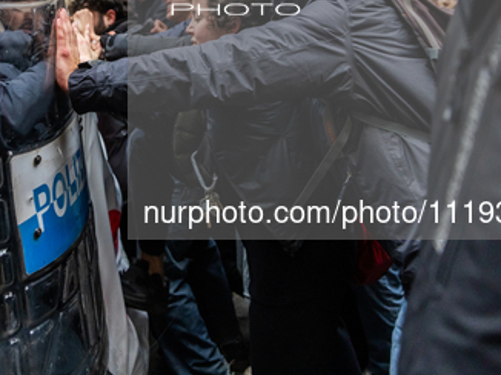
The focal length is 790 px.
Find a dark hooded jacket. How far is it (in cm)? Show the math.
Position in the image: (303, 60)
Edges: (76, 73), (432, 73)
Apparent span = 432 − 76 = 356 px
True span ≈ 81.7 cm
Distance from the camera = focal length × true span ÷ apparent span = 790 × 81.7 ÷ 356 = 181.3 cm
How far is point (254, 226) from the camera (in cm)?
210.5
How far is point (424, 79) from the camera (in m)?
1.735
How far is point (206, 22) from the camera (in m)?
2.336
